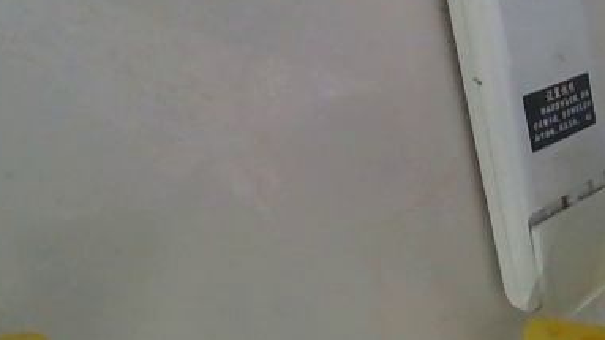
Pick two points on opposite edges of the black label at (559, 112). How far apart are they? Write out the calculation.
True size ≈ 1.7 cm
Opposite edges: (550, 87), (568, 135)
Size in the image = √((568 - 550)² + (135 - 87)²) = 51 px
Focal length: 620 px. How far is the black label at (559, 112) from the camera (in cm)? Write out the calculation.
Depth = focal length · true size / size in the image = 620 · 1.7 / 51 = 20.7 cm
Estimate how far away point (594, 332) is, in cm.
16.3
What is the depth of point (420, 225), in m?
0.178
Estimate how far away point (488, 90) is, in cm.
17.8
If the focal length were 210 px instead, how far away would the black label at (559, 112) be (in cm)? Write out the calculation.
Depth = focal length · true size / size in the image = 210 · 1.7 / 51 = 7.0 cm
